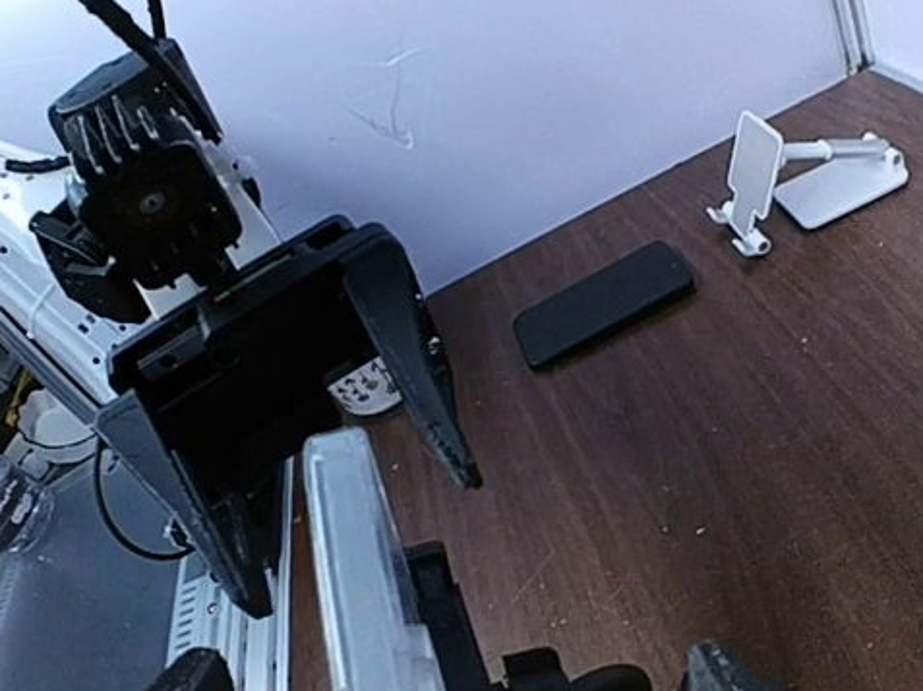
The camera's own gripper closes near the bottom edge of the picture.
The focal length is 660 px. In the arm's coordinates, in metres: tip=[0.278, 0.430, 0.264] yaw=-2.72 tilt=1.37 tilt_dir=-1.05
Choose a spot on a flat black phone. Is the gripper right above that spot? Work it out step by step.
Flat black phone: pixel (602, 304)
Going straight down, the gripper lands at: (453, 687)
Error right in the picture ≈ 0.027 m
Error up in the picture ≈ 0.381 m
Picture right, in the arm's axes = (cos(yaw), sin(yaw)) = (cos(-2.72), sin(-2.72)) = (-0.912, -0.409)
Picture up, in the arm's axes = (-sin(yaw), cos(yaw)) = (0.409, -0.912)
Move = error right * picture right + error up * picture up = 0.027 * (-0.912, -0.409) + 0.381 * (0.409, -0.912) = (0.131, -0.359) m
Target = tip + move = (0.278, 0.430) + (0.131, -0.359) = (0.409, 0.071) m
Length of the move = sqrt(0.131^2 + (-0.359)^2) = 0.382 m
Lined up (within 0.02 m)? 0.382 >= 0.02, so no
